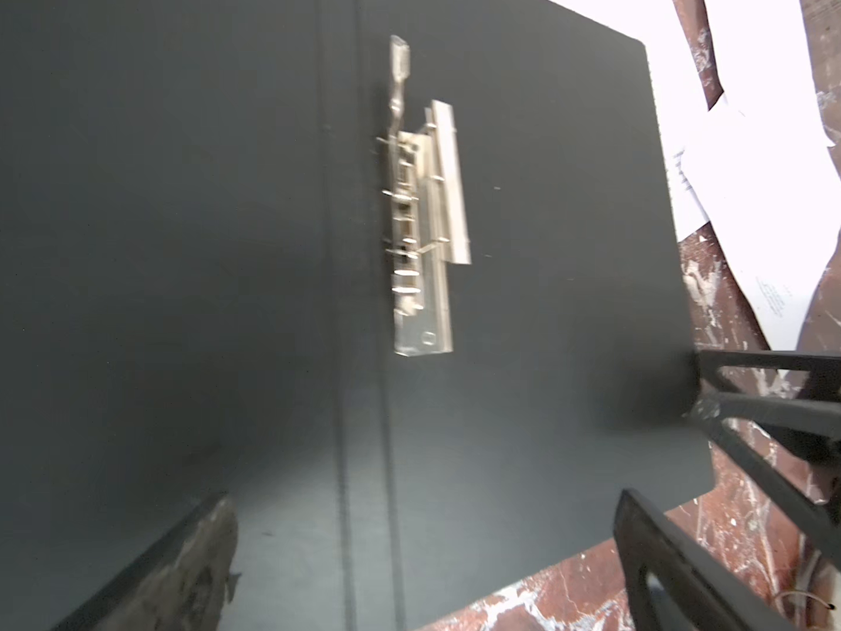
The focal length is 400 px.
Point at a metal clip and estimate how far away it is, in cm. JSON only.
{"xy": [428, 201], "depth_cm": 17.1}
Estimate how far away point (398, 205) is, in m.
0.176
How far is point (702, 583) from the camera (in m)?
0.066
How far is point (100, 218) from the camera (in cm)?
12.9
